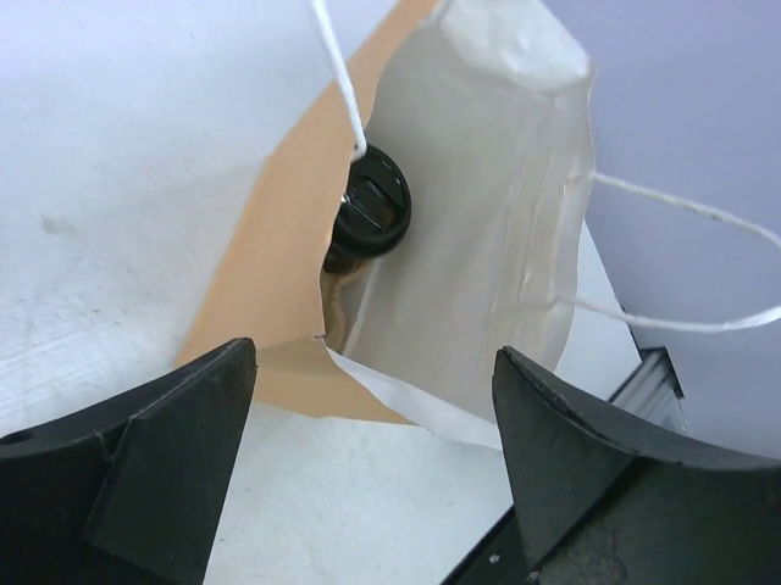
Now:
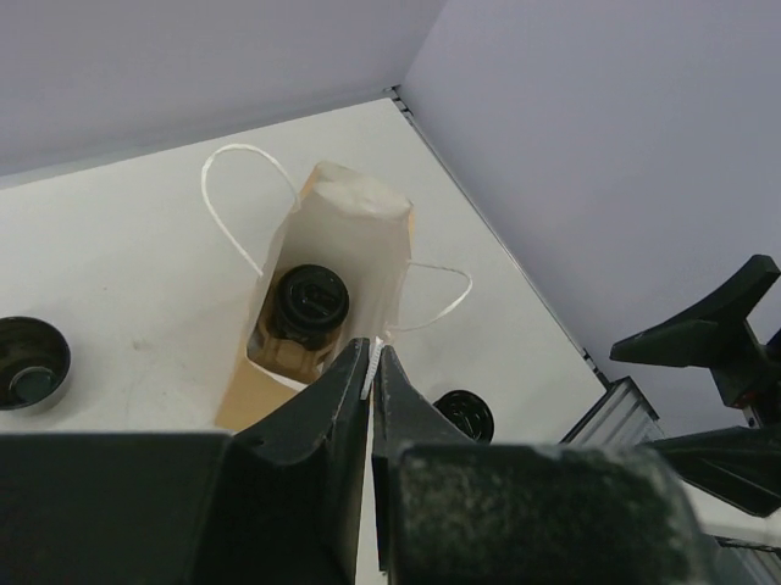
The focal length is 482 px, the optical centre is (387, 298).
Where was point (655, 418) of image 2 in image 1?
[680, 396]
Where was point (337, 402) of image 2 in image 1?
on the gripper
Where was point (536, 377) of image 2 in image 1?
[577, 338]
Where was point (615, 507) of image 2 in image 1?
on the gripper
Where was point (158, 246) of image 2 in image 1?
[98, 60]
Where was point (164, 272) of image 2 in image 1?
[106, 107]
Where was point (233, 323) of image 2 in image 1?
[215, 212]
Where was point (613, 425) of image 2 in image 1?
[640, 402]
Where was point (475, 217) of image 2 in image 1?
hidden
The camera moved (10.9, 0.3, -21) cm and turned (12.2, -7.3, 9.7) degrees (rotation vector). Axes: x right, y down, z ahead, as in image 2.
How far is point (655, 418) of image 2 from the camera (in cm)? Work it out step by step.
Match in image 1: (680, 396)
Lens distortion: small
Without the rotation = (680, 396) rotated by (-12.2, 7.3, -9.7) degrees = (818, 458)
Parallax in x = 818 - 655 = 163 px
Pixels from centre = 818 - 387 = 431 px
Depth = (focal length × move right - pixels from centre × move ahead) / parallax = (482 × 10.9 - 431 × (-21)) / 163 = (5253.8 - (-9051)) / 163 = 14304.8 / 163 = 87.8 cm
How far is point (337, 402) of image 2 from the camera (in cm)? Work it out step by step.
Match in image 1: it moves with the camera, so can't triangulate
Estimated depth ≈ 9.5 cm
